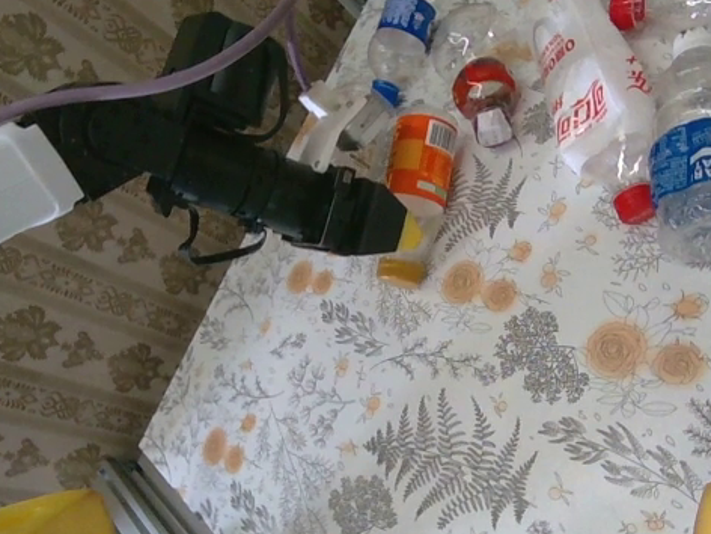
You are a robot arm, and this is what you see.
From the camera's point of view, is the blue-labelled bottle at column 708, row 178 or the surface at column 520, row 240 farther away?
the surface at column 520, row 240

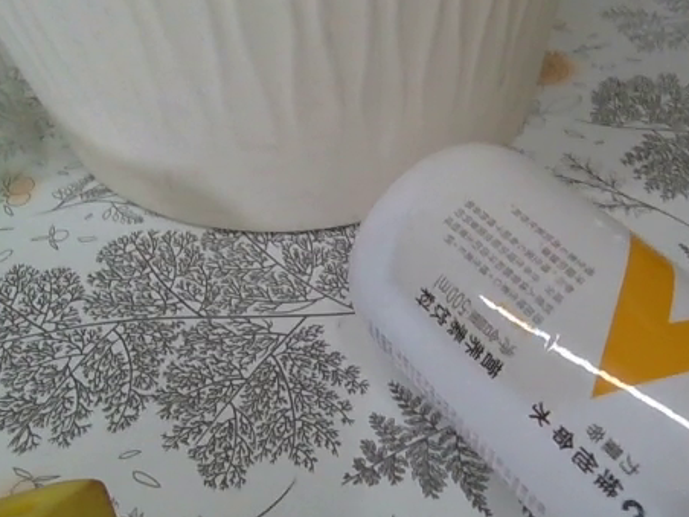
From the camera's point of view, is the surface at column 339, row 171 or the white-and-orange bottle at column 551, row 389 farther away?
the surface at column 339, row 171

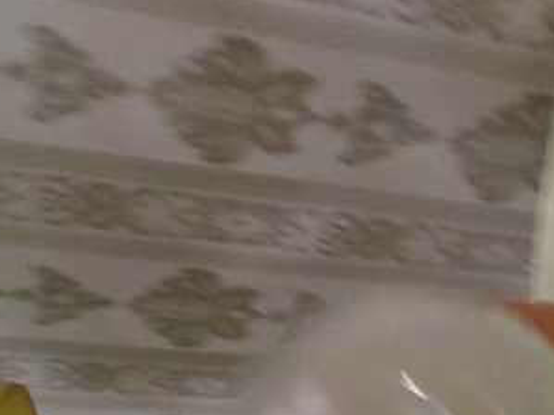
From the camera's point of view, is the surface at column 30, row 371 or the surface at column 71, row 115 farther away?
the surface at column 30, row 371

